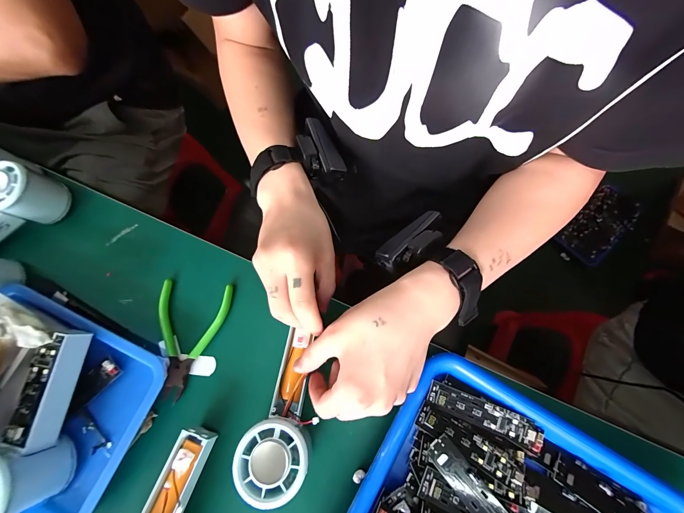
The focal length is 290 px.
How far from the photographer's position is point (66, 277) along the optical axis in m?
0.339

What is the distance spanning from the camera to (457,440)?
0.851 feet

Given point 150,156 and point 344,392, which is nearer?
point 344,392

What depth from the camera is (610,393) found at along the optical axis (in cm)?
45.2

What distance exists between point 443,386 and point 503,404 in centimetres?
5.4

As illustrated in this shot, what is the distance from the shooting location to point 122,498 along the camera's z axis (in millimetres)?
271

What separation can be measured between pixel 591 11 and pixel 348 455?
0.373 meters

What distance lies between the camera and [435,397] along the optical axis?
0.901 feet

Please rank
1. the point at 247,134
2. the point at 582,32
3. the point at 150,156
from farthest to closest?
the point at 150,156 > the point at 247,134 > the point at 582,32

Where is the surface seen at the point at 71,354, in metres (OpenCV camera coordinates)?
(-0.251, 0.091, 0.271)

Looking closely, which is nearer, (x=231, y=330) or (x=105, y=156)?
(x=231, y=330)

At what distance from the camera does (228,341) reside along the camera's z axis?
1.041 feet

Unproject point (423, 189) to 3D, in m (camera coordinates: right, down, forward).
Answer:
(0.103, -0.084, 0.369)

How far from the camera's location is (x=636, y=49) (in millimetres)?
177

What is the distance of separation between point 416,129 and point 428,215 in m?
0.085

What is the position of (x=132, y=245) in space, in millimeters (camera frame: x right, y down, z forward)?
(-254, -14, 356)

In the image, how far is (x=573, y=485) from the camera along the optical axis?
251 millimetres

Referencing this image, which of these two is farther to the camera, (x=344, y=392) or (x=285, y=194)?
(x=285, y=194)

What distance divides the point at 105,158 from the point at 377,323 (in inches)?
23.84

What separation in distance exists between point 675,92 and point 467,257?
0.557 feet

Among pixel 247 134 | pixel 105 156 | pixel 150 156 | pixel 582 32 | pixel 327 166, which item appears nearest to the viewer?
pixel 582 32

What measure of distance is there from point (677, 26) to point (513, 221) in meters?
0.141

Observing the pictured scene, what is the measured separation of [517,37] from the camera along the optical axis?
0.192 meters
